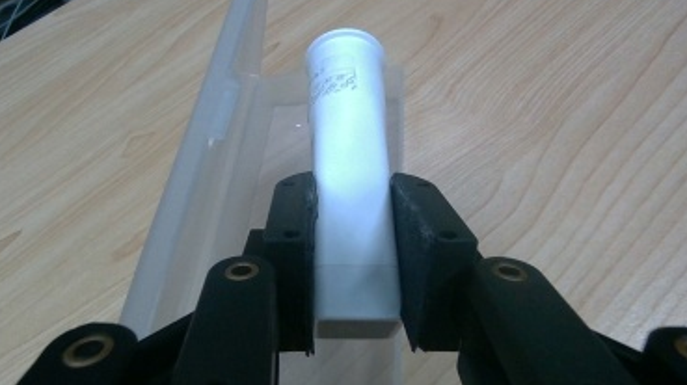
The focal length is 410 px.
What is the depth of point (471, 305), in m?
0.072
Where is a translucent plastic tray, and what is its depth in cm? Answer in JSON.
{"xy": [246, 140], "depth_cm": 19.5}
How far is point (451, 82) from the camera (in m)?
0.204
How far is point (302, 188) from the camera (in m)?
0.097
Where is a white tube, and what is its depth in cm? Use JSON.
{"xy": [356, 279], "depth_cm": 9.0}
